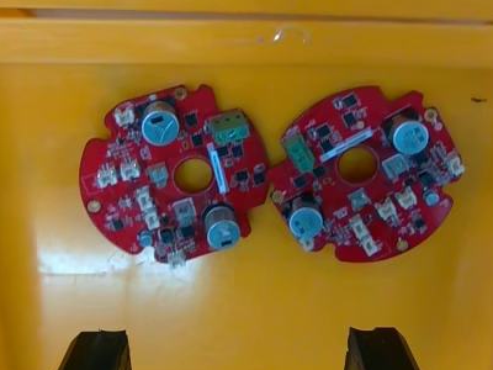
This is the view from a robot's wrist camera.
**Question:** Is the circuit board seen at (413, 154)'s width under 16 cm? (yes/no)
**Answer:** yes

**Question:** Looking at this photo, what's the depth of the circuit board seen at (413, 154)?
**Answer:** 24 cm

